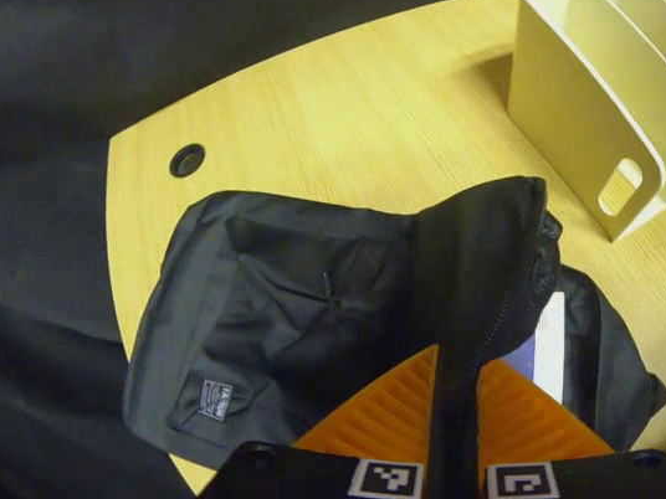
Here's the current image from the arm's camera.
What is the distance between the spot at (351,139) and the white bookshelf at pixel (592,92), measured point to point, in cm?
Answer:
29.5
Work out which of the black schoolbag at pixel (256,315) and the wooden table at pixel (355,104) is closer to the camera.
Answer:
black schoolbag
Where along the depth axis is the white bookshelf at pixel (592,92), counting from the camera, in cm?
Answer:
25.2
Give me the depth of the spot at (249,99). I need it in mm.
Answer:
556
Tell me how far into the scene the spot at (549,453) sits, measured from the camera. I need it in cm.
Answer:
7.3
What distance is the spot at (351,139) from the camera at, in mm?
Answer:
478
